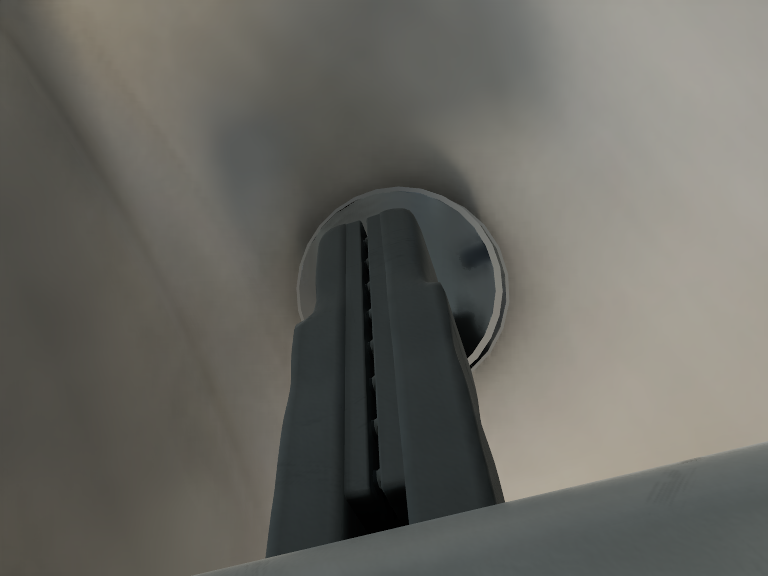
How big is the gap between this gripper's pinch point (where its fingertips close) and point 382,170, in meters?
0.041

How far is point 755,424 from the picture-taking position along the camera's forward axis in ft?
0.515

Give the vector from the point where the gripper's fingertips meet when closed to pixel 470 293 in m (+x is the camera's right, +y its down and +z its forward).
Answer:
(0.026, 0.020, 0.005)

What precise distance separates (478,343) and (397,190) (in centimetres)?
4.9

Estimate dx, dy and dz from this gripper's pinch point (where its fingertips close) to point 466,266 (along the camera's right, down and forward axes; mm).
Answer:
(25, 12, 5)

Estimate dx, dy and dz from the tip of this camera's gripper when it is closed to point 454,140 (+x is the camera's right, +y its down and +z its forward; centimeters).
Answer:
(2.5, -2.9, 3.3)

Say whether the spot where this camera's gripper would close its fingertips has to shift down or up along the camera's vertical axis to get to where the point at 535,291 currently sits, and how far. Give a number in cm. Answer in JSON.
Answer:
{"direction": "down", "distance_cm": 1.9}

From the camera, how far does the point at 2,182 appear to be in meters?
0.143

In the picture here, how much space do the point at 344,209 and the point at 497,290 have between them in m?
0.049

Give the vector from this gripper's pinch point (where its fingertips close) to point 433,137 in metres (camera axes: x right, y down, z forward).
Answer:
(0.018, -0.031, 0.034)

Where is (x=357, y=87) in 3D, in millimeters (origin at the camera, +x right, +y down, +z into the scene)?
(-9, -67, 183)

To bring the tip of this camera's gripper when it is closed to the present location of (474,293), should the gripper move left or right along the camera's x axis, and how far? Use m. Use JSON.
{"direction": "right", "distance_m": 0.027}

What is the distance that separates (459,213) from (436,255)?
0.045 ft

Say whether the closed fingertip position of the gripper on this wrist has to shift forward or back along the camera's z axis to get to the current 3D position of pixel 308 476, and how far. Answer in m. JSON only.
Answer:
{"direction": "back", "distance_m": 0.074}

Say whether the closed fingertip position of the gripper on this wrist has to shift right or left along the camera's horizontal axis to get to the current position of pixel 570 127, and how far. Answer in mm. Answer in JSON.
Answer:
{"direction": "right", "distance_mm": 60}

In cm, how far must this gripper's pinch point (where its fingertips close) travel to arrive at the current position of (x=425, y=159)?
4.4

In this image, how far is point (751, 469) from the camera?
4.3 centimetres

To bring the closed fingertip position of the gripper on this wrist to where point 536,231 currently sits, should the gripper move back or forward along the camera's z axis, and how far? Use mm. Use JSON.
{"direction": "forward", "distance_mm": 28}

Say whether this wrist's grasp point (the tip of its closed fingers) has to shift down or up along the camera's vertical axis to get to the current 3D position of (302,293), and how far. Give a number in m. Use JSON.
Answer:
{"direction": "down", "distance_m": 0.020}

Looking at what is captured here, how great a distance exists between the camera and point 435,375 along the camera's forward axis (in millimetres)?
77
